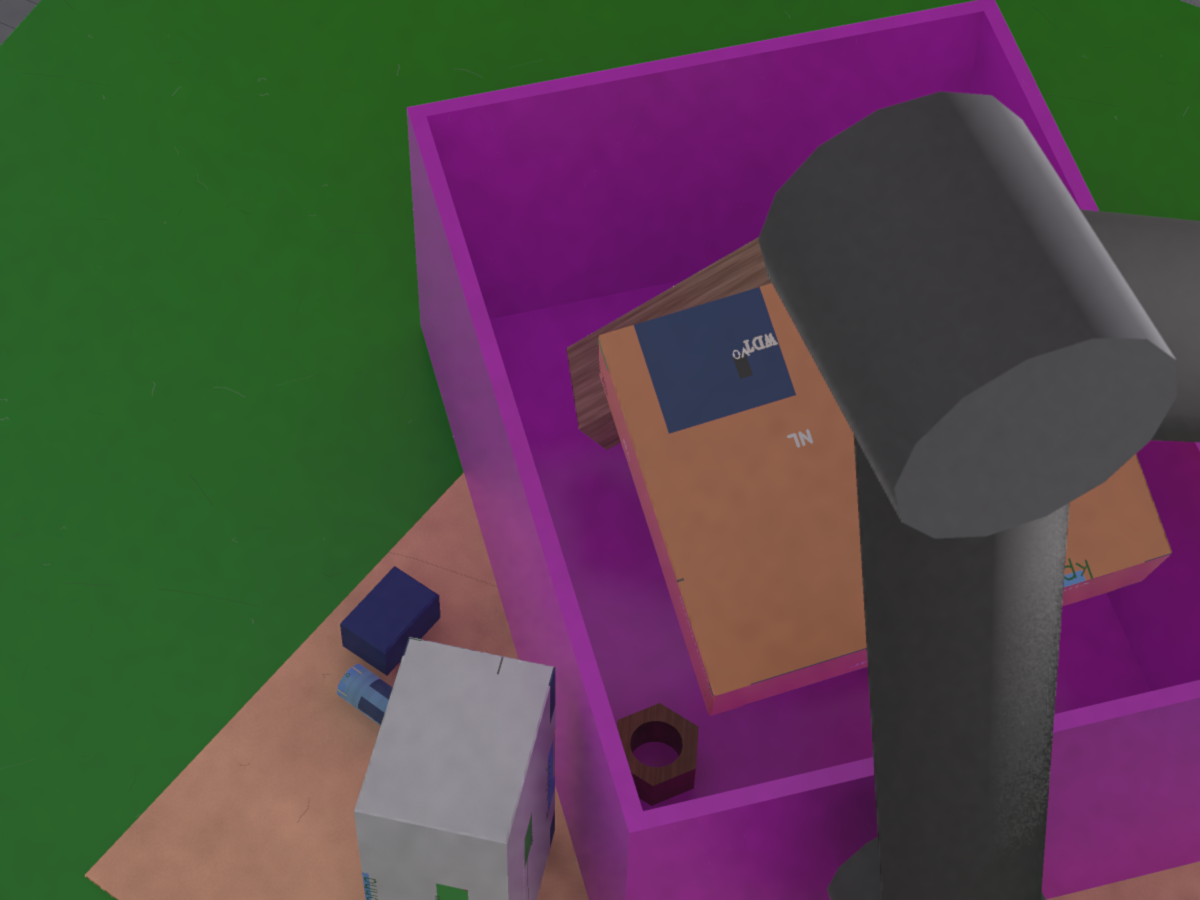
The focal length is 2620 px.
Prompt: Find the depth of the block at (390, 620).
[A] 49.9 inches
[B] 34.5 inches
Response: [A]

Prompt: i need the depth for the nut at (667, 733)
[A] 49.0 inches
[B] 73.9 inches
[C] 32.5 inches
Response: [A]

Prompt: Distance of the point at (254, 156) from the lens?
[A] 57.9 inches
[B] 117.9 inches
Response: [A]

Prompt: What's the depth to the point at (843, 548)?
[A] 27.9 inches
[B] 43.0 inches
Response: [B]

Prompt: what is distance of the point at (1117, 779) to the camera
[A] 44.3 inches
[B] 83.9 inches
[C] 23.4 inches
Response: [A]

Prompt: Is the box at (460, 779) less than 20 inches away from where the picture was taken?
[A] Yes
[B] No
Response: [B]

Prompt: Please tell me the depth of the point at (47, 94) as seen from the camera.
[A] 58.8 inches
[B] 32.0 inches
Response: [A]

